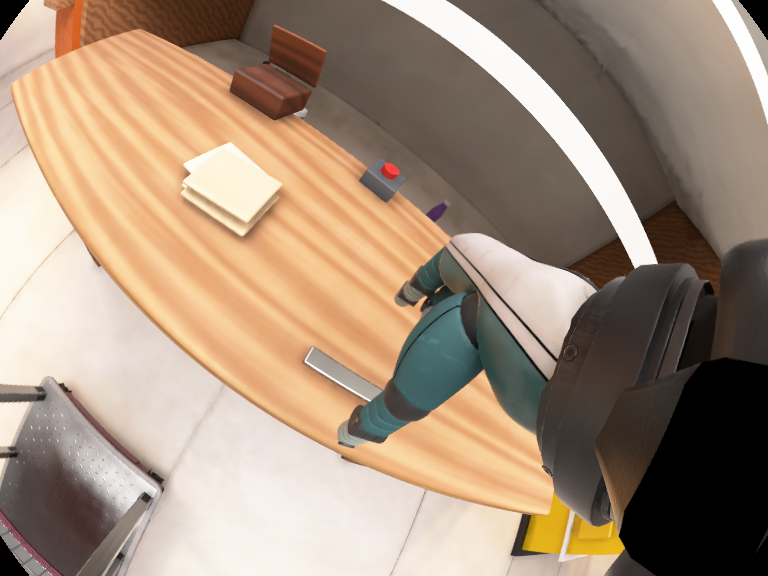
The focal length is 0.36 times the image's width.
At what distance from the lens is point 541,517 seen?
3.755 feet

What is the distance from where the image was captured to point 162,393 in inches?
27.01

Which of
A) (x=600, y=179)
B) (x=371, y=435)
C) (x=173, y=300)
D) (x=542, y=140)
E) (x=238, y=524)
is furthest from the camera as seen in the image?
(x=542, y=140)

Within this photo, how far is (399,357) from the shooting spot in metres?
0.10

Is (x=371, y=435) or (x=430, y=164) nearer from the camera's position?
(x=371, y=435)

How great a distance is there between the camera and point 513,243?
4.965ft

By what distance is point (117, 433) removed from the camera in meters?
0.52

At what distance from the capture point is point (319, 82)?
1.21m

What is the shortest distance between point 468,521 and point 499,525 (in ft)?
1.04

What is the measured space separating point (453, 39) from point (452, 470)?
0.57 m

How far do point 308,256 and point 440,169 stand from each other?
4.209 feet

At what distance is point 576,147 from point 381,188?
31.4 cm

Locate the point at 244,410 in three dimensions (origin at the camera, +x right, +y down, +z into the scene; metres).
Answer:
(-0.501, 0.440, 0.834)

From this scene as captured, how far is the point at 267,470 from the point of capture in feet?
2.54

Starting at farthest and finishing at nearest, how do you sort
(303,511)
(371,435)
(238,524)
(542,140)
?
(542,140), (303,511), (238,524), (371,435)

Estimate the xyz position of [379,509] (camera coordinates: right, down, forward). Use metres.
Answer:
(-0.019, 0.933, 0.898)

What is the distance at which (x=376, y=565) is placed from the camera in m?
0.75

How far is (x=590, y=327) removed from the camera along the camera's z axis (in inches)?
1.74

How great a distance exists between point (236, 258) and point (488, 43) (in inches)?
16.45

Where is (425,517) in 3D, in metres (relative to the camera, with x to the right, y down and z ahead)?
(0.195, 1.078, 0.969)

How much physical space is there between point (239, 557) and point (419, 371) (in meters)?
1.15

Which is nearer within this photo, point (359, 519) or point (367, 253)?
point (367, 253)
